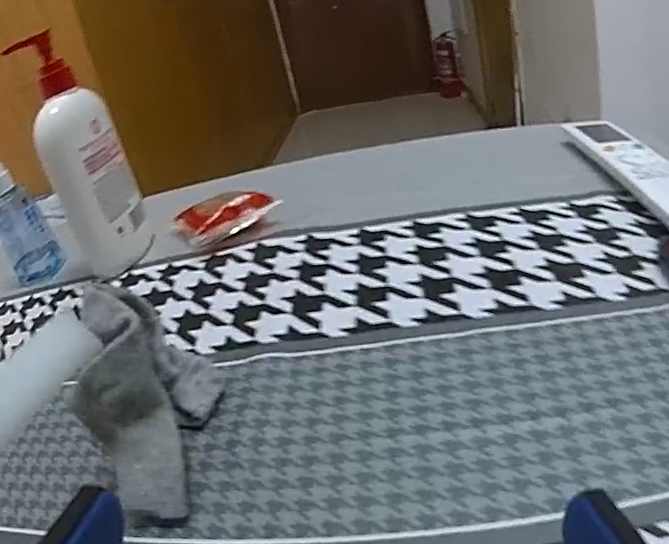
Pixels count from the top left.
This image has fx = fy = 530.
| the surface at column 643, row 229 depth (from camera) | 0.290 meters |
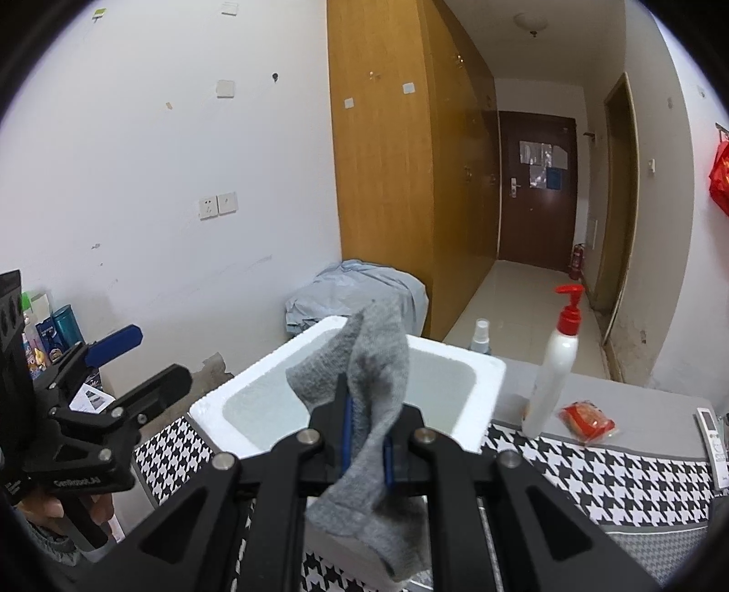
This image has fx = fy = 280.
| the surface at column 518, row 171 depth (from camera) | 2.845 meters |
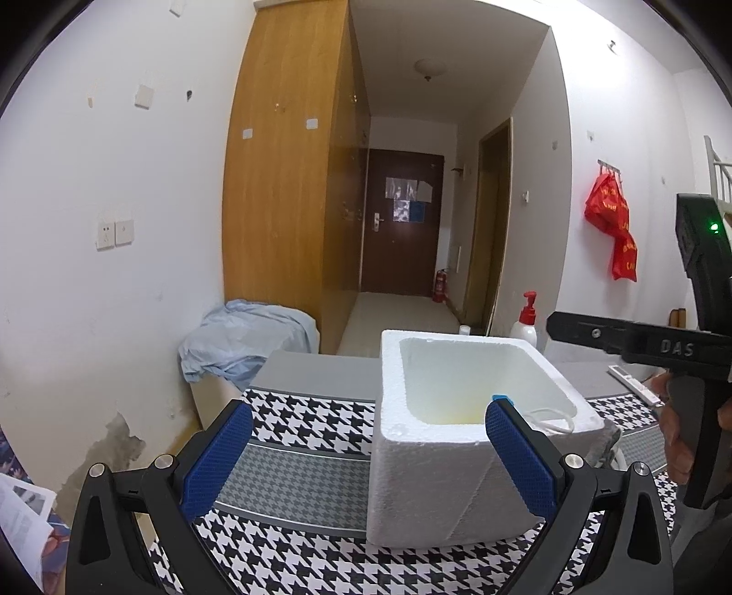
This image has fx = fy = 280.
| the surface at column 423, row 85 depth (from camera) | 2.135 meters |
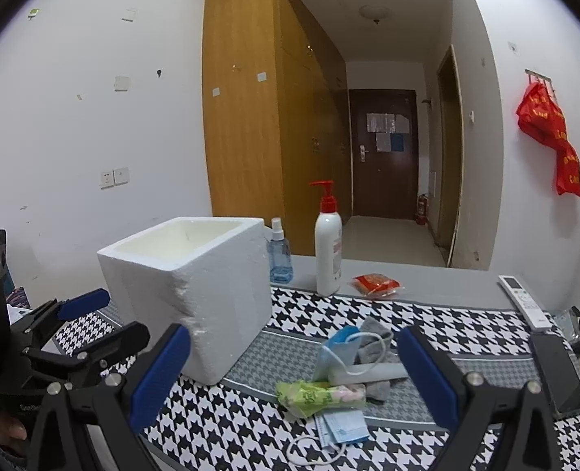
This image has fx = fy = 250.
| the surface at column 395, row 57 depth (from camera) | 2.778 meters |
